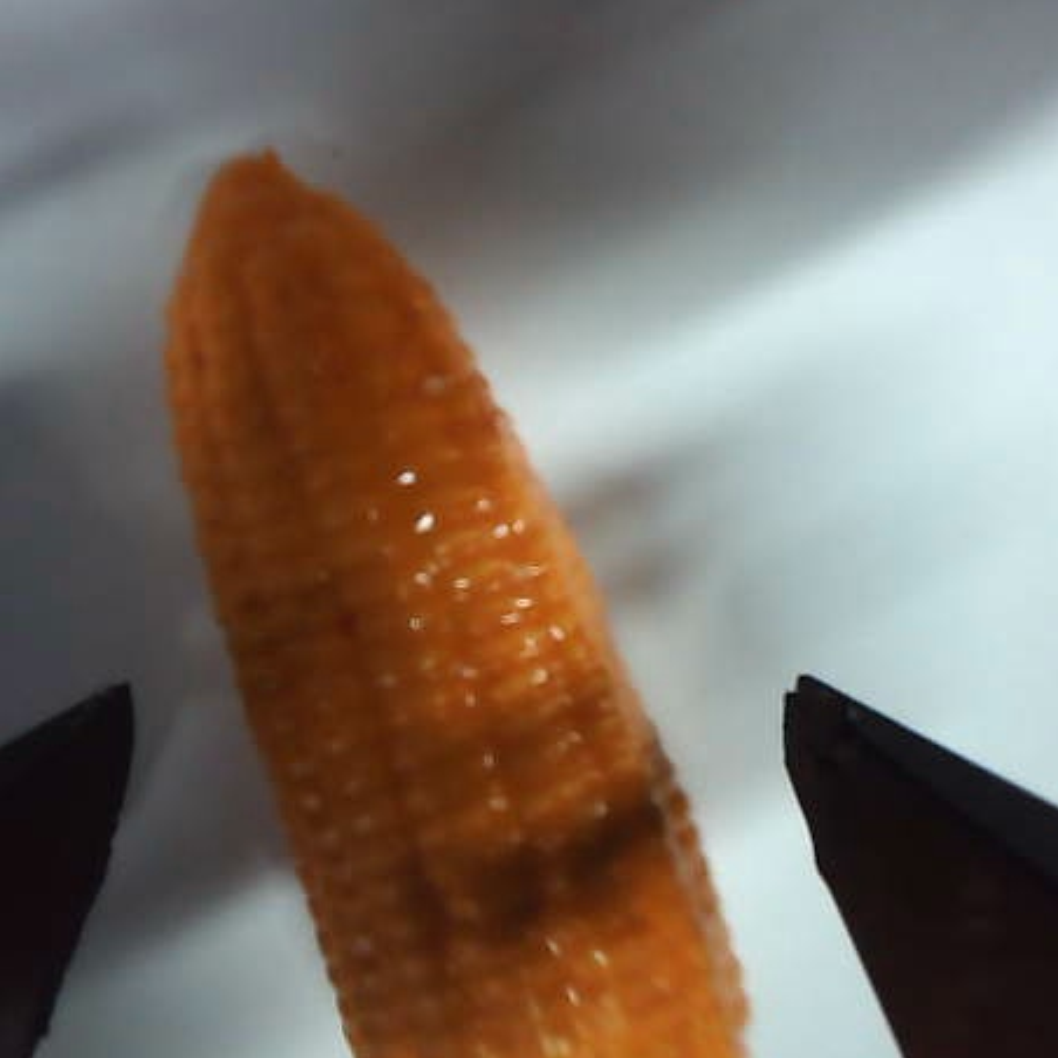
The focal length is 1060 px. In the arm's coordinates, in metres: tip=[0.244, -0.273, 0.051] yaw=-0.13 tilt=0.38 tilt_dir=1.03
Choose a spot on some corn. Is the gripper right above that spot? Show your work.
Corn: at (434, 715)
Where the gripper would land: (462, 717)
Error right in the picture ≈ -0.005 m
Error up in the picture ≈ 0.002 m
Picture right, in the arm's axes = (cos(yaw), sin(yaw)) = (cos(-0.13), sin(-0.13)) = (0.992, -0.130)
Picture up, in the arm's axes = (-sin(yaw), cos(yaw)) = (0.130, 0.992)
Move = error right × picture right + error up × picture up = -0.005 × (0.992, -0.130) + 0.002 × (0.130, 0.992) = (-0.005, 0.003) m
Goal = tip + move = (0.244, -0.273) + (-0.005, 0.003) = (0.239, -0.270) m
Distance to move = √((-0.005)² + 0.003²) = 0.006 m
Lined up (within 0.02 m)? 0.006 < 0.02, so yes
